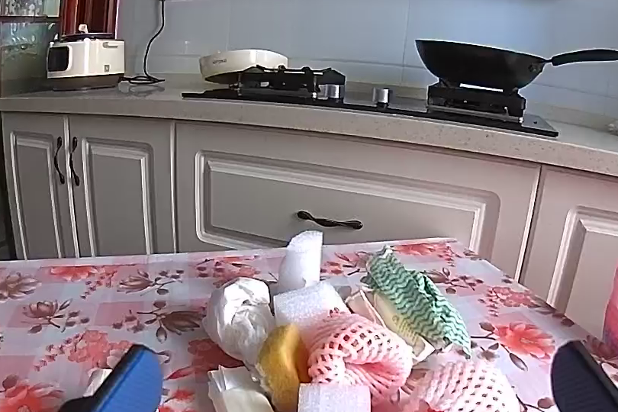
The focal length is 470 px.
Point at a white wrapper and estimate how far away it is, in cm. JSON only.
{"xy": [245, 407], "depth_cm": 34.2}
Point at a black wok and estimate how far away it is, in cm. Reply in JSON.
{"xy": [474, 65], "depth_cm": 93.0}
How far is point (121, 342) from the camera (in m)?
0.437
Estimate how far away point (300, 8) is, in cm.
136.6
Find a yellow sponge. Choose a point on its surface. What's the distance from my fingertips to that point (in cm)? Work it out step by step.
Where the fingertips would meet: at (356, 339), depth ≈ 13.1 cm
Yellow sponge: at (281, 355), depth ≈ 35.2 cm
Ahead = object depth − fingertip depth = 35.2 − 13.1 = 22.1 cm
Right of the fingertips ≈ -5.8 cm
Down from the fingertips ≈ 7.2 cm
Straight-line distance = √(ahead² + right² + down²) = √(22.1² + (-5.8)² + 7.2²) = 24.0 cm
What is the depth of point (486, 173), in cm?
78.3
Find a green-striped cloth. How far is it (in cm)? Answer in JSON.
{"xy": [421, 303], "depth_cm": 44.0}
